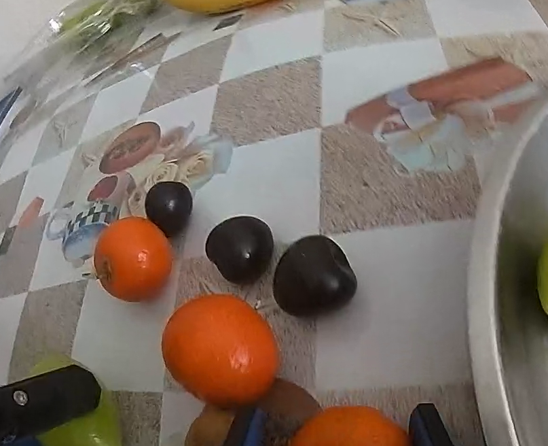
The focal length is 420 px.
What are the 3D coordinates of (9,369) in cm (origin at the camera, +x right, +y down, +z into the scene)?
(-17.1, 8.0, 21.3)

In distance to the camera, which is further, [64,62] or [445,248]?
[64,62]

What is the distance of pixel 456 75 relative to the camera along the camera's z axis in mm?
188

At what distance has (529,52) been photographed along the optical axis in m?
0.181

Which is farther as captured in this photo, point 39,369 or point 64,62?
point 64,62

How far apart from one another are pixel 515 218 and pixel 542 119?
0.135 ft

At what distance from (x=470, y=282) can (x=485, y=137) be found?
9.0cm

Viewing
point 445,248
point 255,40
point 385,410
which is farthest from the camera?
point 255,40

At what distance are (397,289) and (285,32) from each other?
0.658ft

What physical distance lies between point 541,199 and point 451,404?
2.97 inches

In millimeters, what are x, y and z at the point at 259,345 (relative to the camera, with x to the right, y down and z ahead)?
(-5, 37, 125)

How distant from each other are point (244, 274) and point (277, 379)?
0.042 meters

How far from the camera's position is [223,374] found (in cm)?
12.0

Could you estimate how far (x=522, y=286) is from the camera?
0.355 feet

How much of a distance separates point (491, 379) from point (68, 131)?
14.06 inches

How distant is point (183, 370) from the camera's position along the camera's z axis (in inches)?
4.88

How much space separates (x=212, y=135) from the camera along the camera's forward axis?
233mm

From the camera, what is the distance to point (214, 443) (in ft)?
0.387

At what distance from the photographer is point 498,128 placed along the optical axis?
0.531 feet

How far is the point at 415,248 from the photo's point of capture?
148 mm

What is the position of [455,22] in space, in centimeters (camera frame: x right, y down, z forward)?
(10.0, -12.5, 21.2)

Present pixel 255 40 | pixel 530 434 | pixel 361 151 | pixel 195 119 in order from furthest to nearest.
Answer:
1. pixel 255 40
2. pixel 195 119
3. pixel 361 151
4. pixel 530 434

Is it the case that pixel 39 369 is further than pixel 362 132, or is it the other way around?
pixel 362 132
